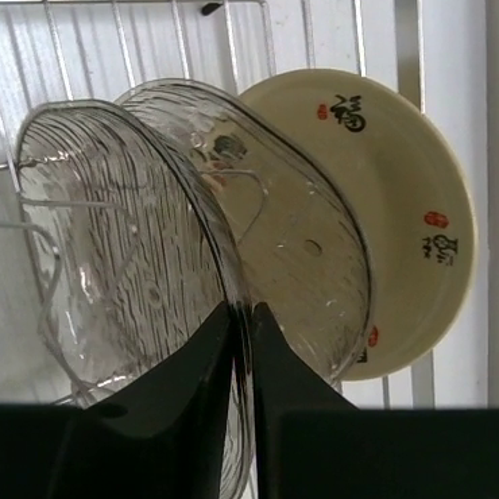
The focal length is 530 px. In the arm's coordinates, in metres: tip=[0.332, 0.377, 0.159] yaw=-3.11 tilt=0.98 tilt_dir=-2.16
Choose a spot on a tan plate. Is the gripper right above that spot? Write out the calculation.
Tan plate: pixel (389, 159)
Going straight down, the gripper lands at: (190, 296)
Gap right in the image ≈ 0.107 m
Gap up in the image ≈ 0.047 m
Image right, in the arm's axes = (cos(yaw), sin(yaw)) = (cos(-3.11), sin(-3.11)) = (-1.000, -0.032)
Image up, in the arm's axes = (-sin(yaw), cos(yaw)) = (0.032, -1.000)
Move = gap right · image right + gap up · image up = 0.107 · (-1.000, -0.032) + 0.047 · (0.032, -1.000) = (-0.105, -0.050) m
Goal = tip + move = (0.332, 0.377) + (-0.105, -0.050) = (0.227, 0.327) m
Distance to move = √((-0.105)² + (-0.050)²) = 0.116 m
Lined up (within 0.02 m)? 0.116 ≥ 0.02, so no
